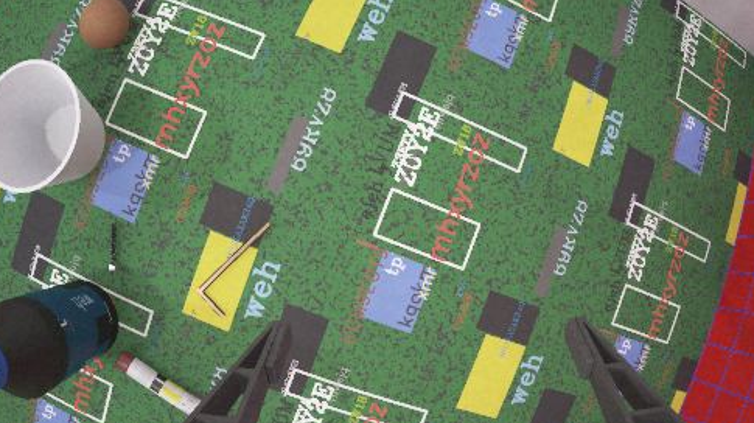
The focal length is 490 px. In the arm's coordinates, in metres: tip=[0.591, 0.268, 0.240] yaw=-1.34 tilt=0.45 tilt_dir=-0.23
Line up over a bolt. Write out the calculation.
Bolt: pixel (112, 252)
Spot straight below the gripper: (351, 256)
Error right in the image ≈ -0.190 m
Error up in the image ≈ 0.003 m
Image right, in the arm's axes = (cos(yaw), sin(yaw)) = (cos(-1.34), sin(-1.34)) = (0.229, -0.973)
Image up, in the arm's axes = (-sin(yaw), cos(yaw)) = (0.973, 0.229)
Move = error right * image right + error up * image up = -0.190 * (0.229, -0.973) + 0.003 * (0.973, 0.229) = (-0.041, 0.186) m
Goal = tip + move = (0.591, 0.268) + (-0.041, 0.186) = (0.550, 0.454) m
Distance to move = sqrt((-0.041)^2 + 0.186^2) = 0.190 m
Lined up before the move (within 0.02 m)? 0.190 >= 0.02, so no
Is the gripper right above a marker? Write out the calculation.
Marker: pixel (156, 383)
Spot straight below the gripper: (351, 256)
Error right in the image ≈ -0.158 m
Error up in the image ≈ -0.099 m
Image right, in the arm's axes = (cos(yaw), sin(yaw)) = (cos(-1.34), sin(-1.34)) = (0.229, -0.973)
Image up, in the arm's axes = (-sin(yaw), cos(yaw)) = (0.973, 0.229)
Move = error right * image right + error up * image up = -0.158 * (0.229, -0.973) + (-0.099) * (0.973, 0.229) = (-0.133, 0.131) m
Goal = tip + move = (0.591, 0.268) + (-0.133, 0.131) = (0.458, 0.399) m
Distance to move = sqrt((-0.133)^2 + 0.131^2) = 0.187 m
Lined up (within 0.02 m)? 0.187 >= 0.02, so no
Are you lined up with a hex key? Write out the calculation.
Hex key: pixel (226, 265)
Spot straight below the gripper: (351, 256)
Error right in the image ≈ -0.097 m
Error up in the image ≈ -0.006 m
Image right, in the arm's axes = (cos(yaw), sin(yaw)) = (cos(-1.34), sin(-1.34)) = (0.229, -0.973)
Image up, in the arm's axes = (-sin(yaw), cos(yaw)) = (0.973, 0.229)
Move = error right * image right + error up * image up = -0.097 * (0.229, -0.973) + (-0.006) * (0.973, 0.229) = (-0.028, 0.093) m
Goal = tip + move = (0.591, 0.268) + (-0.028, 0.093) = (0.563, 0.361) m
Distance to move = sqrt((-0.028)^2 + 0.093^2) = 0.097 m
Lined up (within 0.02 m)? 0.097 >= 0.02, so no
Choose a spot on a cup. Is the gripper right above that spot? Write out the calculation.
Cup: pixel (38, 129)
Spot straight below the gripper: (351, 256)
Error right in the image ≈ -0.263 m
Error up in the image ≈ 0.100 m
Image right, in the arm's axes = (cos(yaw), sin(yaw)) = (cos(-1.34), sin(-1.34)) = (0.229, -0.973)
Image up, in the arm's axes = (-sin(yaw), cos(yaw)) = (0.973, 0.229)
Move = error right * image right + error up * image up = -0.263 * (0.229, -0.973) + 0.100 * (0.973, 0.229) = (0.037, 0.279) m
Goal = tip + move = (0.591, 0.268) + (0.037, 0.279) = (0.628, 0.547) m
Distance to move = sqrt(0.037^2 + 0.279^2) = 0.281 m
Lined up (within 0.02 m)? 0.281 >= 0.02, so no
